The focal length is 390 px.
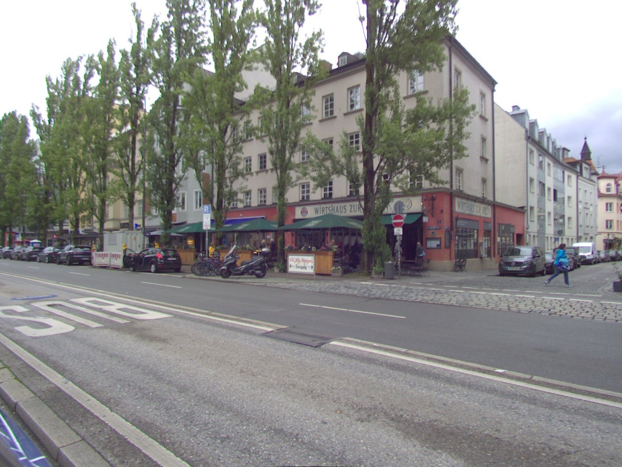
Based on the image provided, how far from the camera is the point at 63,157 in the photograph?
4506 centimetres

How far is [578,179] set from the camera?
55.9m

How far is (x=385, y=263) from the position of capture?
61.1ft

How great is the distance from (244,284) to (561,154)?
172 feet

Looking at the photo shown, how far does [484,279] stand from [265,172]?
1977cm

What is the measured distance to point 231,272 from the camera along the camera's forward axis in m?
17.5

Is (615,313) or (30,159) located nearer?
(615,313)

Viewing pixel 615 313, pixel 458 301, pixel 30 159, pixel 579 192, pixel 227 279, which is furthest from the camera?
pixel 30 159

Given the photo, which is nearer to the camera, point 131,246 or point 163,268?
point 163,268

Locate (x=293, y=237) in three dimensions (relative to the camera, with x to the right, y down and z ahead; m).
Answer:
(-1.36, 0.32, 30.50)

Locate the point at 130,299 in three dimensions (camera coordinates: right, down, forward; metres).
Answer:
(-4.64, 1.63, 9.99)

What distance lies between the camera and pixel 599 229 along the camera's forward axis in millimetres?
72267

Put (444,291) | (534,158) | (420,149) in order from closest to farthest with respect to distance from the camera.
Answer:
(444,291) → (420,149) → (534,158)

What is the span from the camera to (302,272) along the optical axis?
54.1ft

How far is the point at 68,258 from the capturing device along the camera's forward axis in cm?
3123

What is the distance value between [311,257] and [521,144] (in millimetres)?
29852

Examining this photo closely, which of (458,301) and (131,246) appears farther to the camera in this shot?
(131,246)

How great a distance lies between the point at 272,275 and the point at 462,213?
12.8m

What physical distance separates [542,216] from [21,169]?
74.2 metres

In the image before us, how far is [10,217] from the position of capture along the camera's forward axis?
66.4 meters

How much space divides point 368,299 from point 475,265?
17.1 meters

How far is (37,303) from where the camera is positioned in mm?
8920

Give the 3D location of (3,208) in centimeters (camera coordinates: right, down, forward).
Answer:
(-5214, -412, 6612)
